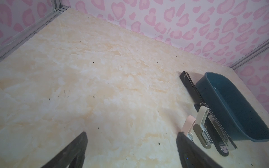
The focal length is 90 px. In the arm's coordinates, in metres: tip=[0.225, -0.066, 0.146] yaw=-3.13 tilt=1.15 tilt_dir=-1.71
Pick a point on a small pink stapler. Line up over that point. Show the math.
Small pink stapler: pixel (189, 123)
Spot straight below the gripper: (108, 151)
Gap right in the image ≈ 0.182 m
Gap up in the image ≈ 0.051 m
Image right, in the arm's axes = (cos(yaw), sin(yaw)) = (cos(-3.13), sin(-3.13)) = (-1.000, -0.012)
Image up, in the arm's axes = (-sin(yaw), cos(yaw)) = (0.012, -1.000)
Move = gap right · image right + gap up · image up = 0.182 · (-1.000, -0.012) + 0.051 · (0.012, -1.000) = (-0.181, -0.053) m
New position = tip + move = (0.225, -0.066) + (-0.181, -0.053) = (0.044, -0.119) m
Distance to move = √((-0.181)² + (-0.053)²) = 0.189 m
Lined up before moving (within 0.02 m)? 0.189 ≥ 0.02, so no
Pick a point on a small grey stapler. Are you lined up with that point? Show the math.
Small grey stapler: pixel (201, 117)
Spot straight below the gripper: (108, 151)
Gap right in the image ≈ 0.251 m
Gap up in the image ≈ 0.075 m
Image right, in the arm's axes = (cos(yaw), sin(yaw)) = (cos(-3.13), sin(-3.13)) = (-1.000, -0.012)
Image up, in the arm's axes = (-sin(yaw), cos(yaw)) = (0.012, -1.000)
Move = gap right · image right + gap up · image up = 0.251 · (-1.000, -0.012) + 0.075 · (0.012, -1.000) = (-0.250, -0.078) m
New position = tip + move = (0.225, -0.066) + (-0.250, -0.078) = (-0.025, -0.144) m
Distance to move = √((-0.250)² + (-0.078)²) = 0.262 m
Lined up (within 0.02 m)? 0.262 ≥ 0.02, so no
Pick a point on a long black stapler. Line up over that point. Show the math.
Long black stapler: pixel (189, 85)
Spot straight below the gripper: (108, 151)
Gap right in the image ≈ 0.293 m
Gap up in the image ≈ 0.209 m
Image right, in the arm's axes = (cos(yaw), sin(yaw)) = (cos(-3.13), sin(-3.13)) = (-1.000, -0.012)
Image up, in the arm's axes = (-sin(yaw), cos(yaw)) = (0.012, -1.000)
Move = gap right · image right + gap up · image up = 0.293 · (-1.000, -0.012) + 0.209 · (0.012, -1.000) = (-0.290, -0.213) m
New position = tip + move = (0.225, -0.066) + (-0.290, -0.213) = (-0.065, -0.279) m
Distance to move = √((-0.290)² + (-0.213)²) = 0.360 m
Lined up before moving (within 0.02 m)? 0.360 ≥ 0.02, so no
